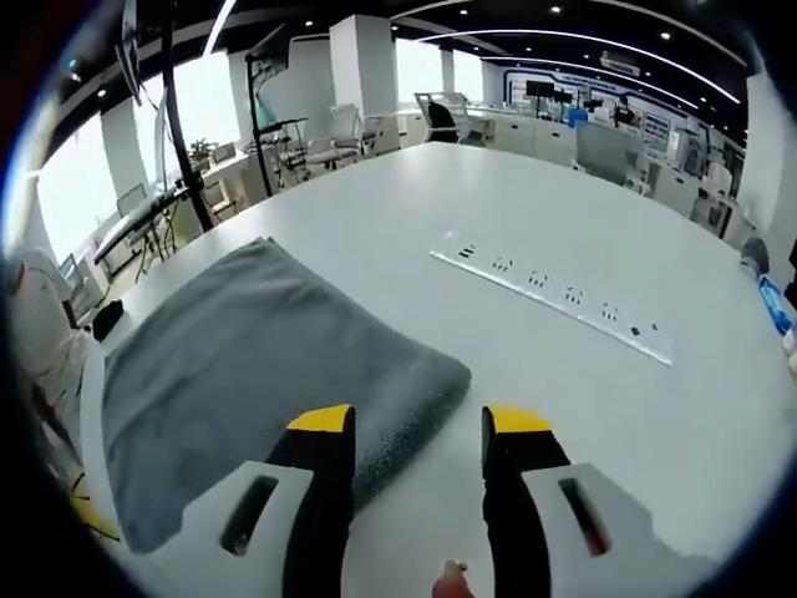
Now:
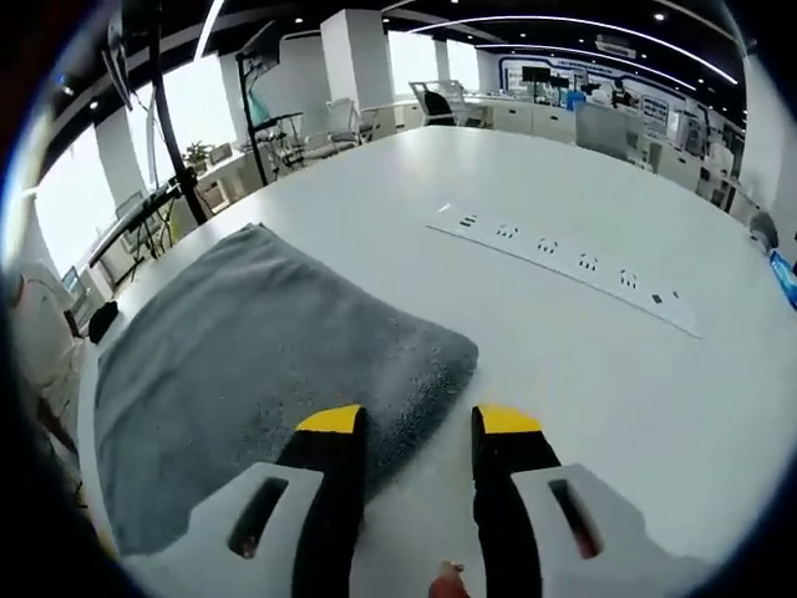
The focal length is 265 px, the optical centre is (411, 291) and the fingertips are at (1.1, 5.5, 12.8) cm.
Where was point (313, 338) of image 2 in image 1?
[325, 358]
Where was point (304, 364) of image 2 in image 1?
[317, 382]
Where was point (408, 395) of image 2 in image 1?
[408, 410]
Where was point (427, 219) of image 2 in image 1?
[429, 247]
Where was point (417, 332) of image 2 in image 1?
[420, 356]
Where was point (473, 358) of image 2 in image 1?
[467, 380]
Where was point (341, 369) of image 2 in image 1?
[351, 387]
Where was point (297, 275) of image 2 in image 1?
[310, 297]
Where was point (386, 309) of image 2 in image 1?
[393, 335]
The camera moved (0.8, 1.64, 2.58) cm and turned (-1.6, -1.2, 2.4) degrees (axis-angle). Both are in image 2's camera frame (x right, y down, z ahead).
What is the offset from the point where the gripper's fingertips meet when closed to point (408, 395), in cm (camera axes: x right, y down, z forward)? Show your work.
Match in image 1: (408, 410)
Lens distortion: too large to triangulate
Depth: about 12.9 cm
Right of the camera: about -0.2 cm
Down from the camera: about 5.3 cm
From the fingertips = (right, down, depth) - fingertips = (-0.2, 5.3, 12.9) - (1.1, 5.5, 12.8) = (-1.3, -0.2, 0.1) cm
Between the fingers? yes
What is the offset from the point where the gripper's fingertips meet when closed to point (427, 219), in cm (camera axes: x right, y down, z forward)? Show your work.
Match in image 1: (429, 247)
Lens distortion: too large to triangulate
Depth: about 27.5 cm
Right of the camera = (x - centre x) * depth / focal length = (427 - 411) * 27.5 / 265 = 1.7 cm
Down from the camera = (y - centre y) * depth / focal length = (219 - 291) * 27.5 / 265 = -7.5 cm
From the fingertips = (right, down, depth) - fingertips = (1.7, -7.5, 27.5) - (1.1, 5.5, 12.8) = (0.6, -13.0, 14.7) cm
Between the fingers? no
